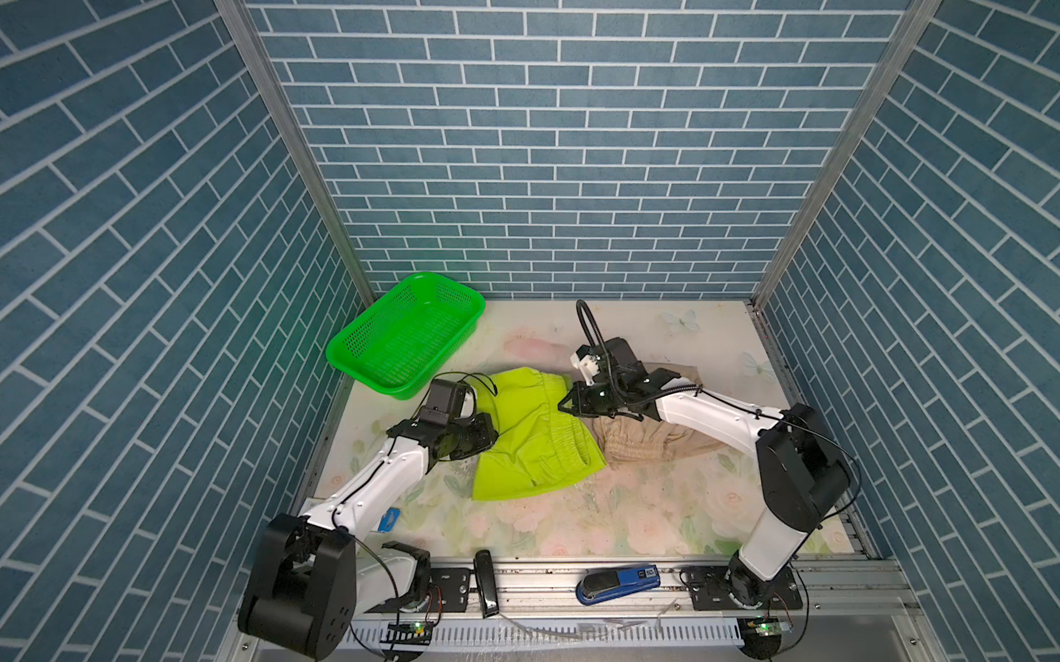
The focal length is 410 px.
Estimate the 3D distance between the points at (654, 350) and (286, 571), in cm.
92.8
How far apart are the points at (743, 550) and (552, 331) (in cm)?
70.9
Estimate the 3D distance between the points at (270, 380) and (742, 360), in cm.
113.5
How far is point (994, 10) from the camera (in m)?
0.62
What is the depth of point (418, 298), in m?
1.21
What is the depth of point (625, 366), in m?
0.71
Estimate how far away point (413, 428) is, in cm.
62.6
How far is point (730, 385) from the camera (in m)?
1.07
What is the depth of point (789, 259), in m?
1.14
